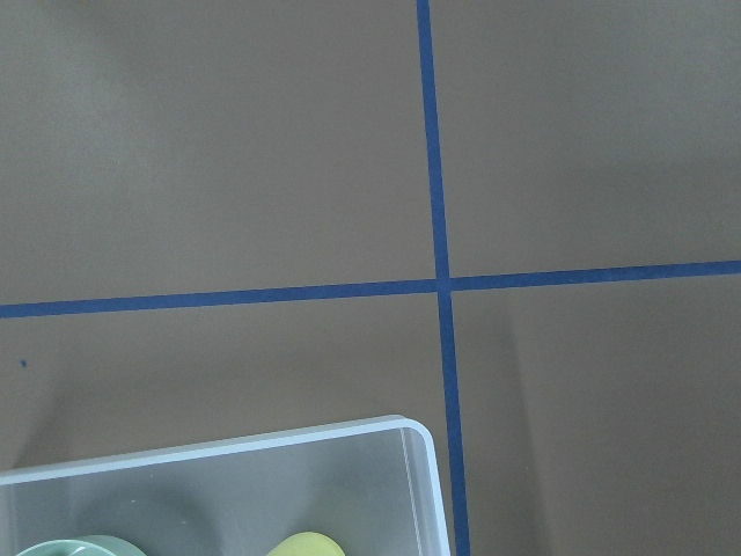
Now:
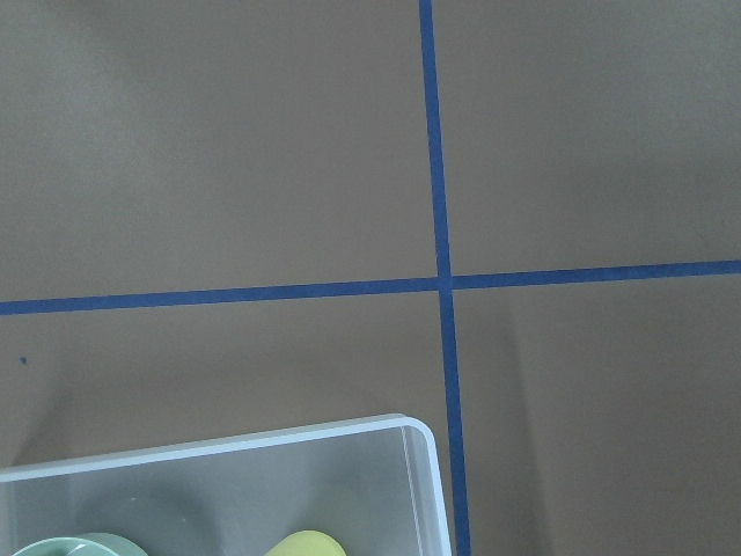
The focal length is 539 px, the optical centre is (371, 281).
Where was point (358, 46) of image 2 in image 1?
[356, 49]
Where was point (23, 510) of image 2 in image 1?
[24, 512]
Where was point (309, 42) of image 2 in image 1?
[308, 45]
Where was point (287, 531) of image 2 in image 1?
[287, 532]
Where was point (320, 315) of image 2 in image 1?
[319, 317]
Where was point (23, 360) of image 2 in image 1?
[23, 363]
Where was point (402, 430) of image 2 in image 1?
[401, 431]
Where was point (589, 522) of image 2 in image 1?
[589, 524]
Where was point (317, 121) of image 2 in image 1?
[316, 123]
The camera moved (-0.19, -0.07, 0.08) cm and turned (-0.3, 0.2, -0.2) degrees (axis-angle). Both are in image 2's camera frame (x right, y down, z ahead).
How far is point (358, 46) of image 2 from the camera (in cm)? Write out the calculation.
Same point in image 1: (356, 49)
Lens distortion: small
Corrected for the turn = (356, 49) rotated by (0.3, -0.2, 0.2) degrees = (355, 46)
Shift in x = 355 - 358 = -3 px, too small to triangulate
Depth: about 41.7 cm
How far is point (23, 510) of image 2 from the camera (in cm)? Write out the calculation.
Same point in image 1: (24, 512)
Lens distortion: small
Corrected for the turn = (24, 512) rotated by (0.3, -0.2, 0.2) degrees = (21, 508)
Shift in x = 21 - 23 = -2 px, too small to triangulate
Depth: about 38.4 cm
